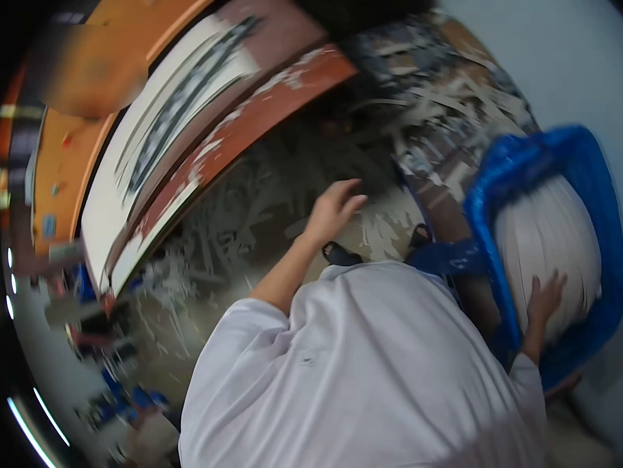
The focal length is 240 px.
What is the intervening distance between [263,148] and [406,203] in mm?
925

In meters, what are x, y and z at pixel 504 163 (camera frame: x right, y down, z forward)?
(0.380, -0.148, 0.347)

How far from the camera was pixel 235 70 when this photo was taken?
420 mm

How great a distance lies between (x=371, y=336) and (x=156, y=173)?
0.64 m

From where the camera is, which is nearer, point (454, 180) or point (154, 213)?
point (154, 213)

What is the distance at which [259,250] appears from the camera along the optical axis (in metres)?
1.64

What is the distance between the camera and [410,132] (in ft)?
2.32

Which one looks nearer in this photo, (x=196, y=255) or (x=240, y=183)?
(x=240, y=183)

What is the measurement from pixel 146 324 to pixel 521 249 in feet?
12.54

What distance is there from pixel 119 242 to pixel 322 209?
760mm

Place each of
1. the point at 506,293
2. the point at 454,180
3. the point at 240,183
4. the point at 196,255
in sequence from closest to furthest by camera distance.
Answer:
1. the point at 506,293
2. the point at 454,180
3. the point at 240,183
4. the point at 196,255

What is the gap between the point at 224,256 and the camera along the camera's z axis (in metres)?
1.73

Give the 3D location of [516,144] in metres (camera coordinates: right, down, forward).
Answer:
(0.456, -0.215, 0.365)

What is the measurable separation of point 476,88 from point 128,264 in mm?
1408

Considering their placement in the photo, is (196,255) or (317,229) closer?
(317,229)

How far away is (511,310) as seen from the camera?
1.213 feet

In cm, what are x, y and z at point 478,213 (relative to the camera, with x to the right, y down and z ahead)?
(32.1, -4.4, 38.1)

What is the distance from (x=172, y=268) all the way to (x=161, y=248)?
0.23 meters

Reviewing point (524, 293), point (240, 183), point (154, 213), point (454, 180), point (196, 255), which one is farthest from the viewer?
point (196, 255)

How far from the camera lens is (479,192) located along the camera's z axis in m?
0.37

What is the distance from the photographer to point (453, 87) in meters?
0.63

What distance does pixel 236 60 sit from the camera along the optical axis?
411 mm

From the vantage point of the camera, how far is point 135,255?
65.7 centimetres
